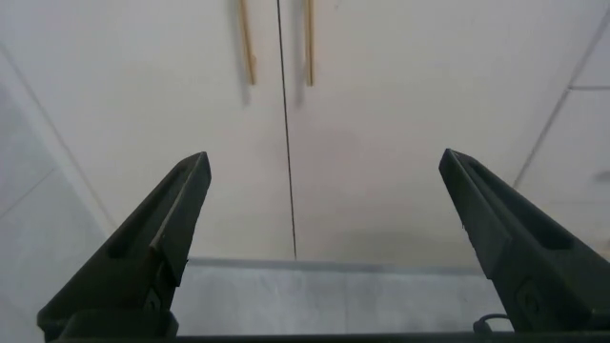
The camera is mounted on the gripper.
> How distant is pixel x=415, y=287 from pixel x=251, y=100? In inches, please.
Roughly 26.7 inches.
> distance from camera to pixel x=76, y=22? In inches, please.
Roughly 16.0 inches.
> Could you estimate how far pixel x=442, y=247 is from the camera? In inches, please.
Roughly 28.2 inches.
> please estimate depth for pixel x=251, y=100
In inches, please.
Roughly 18.8 inches.
